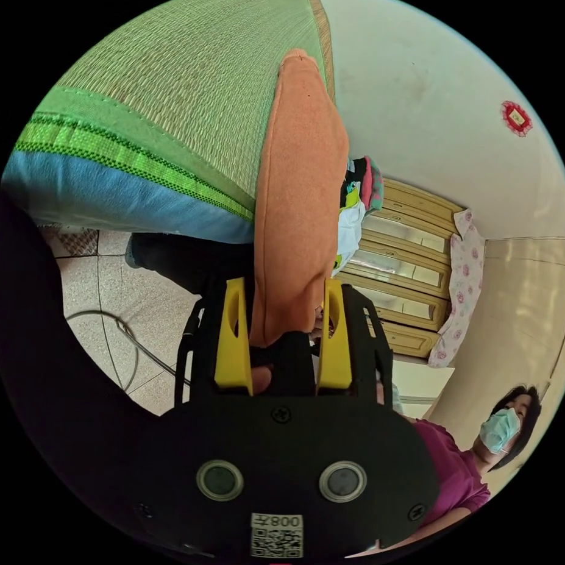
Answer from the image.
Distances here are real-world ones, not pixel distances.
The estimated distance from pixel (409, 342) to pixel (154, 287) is 2.88 metres.
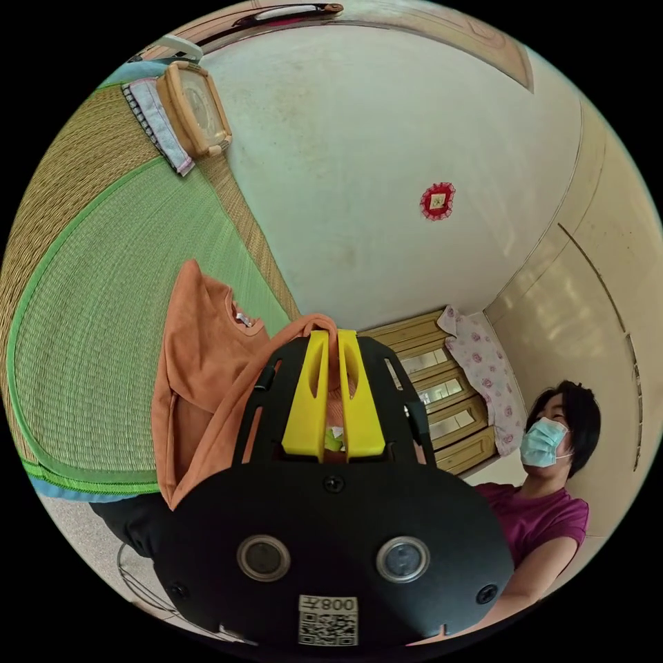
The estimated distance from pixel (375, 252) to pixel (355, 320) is 1.12 metres.
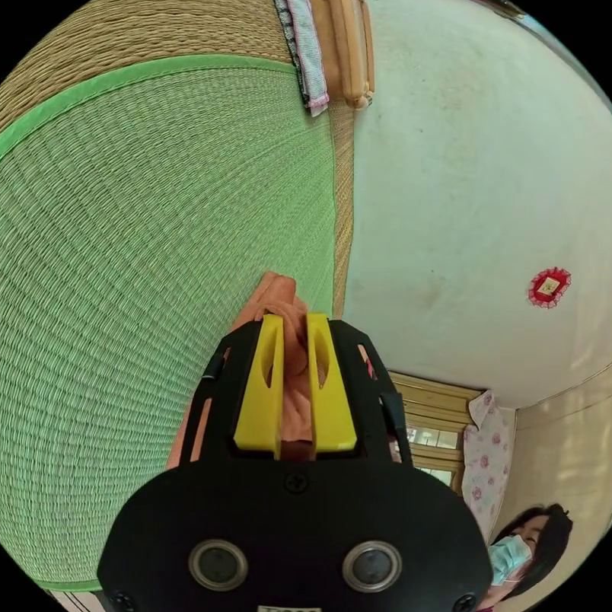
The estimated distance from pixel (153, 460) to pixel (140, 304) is 0.16 metres.
